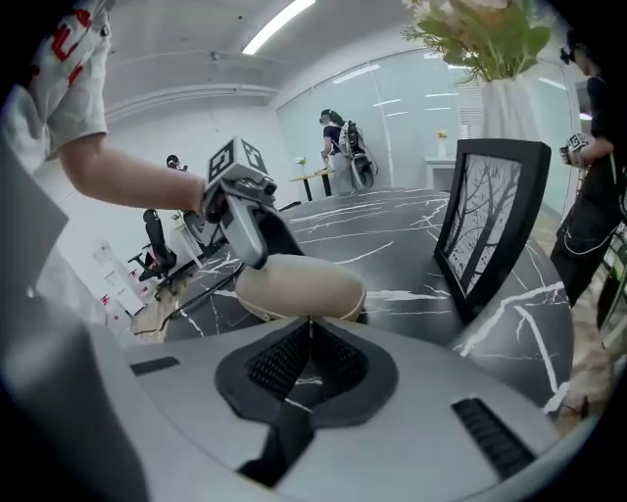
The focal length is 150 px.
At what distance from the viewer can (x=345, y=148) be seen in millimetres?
1733

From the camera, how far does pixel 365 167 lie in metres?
1.932

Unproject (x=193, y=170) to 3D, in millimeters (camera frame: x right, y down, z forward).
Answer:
(-2193, -1390, 2081)

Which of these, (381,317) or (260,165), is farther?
(260,165)

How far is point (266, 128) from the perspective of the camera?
2806 millimetres

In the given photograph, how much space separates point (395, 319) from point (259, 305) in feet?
0.450

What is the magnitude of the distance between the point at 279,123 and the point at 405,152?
9.314ft

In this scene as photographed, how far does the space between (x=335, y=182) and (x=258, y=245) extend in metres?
2.313

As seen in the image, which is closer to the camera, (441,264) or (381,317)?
(381,317)

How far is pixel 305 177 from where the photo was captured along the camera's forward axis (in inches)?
82.27

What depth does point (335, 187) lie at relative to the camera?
89.64 inches

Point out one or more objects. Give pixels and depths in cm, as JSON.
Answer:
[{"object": "case", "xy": [299, 288], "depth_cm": 12.8}]

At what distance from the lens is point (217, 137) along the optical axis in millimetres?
2199

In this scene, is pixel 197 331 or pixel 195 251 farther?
pixel 195 251

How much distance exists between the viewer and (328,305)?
0.123 meters

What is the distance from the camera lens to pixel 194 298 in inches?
9.21

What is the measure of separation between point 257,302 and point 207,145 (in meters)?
3.420

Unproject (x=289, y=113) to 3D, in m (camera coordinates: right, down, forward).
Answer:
(-0.523, -2.917, 2.570)
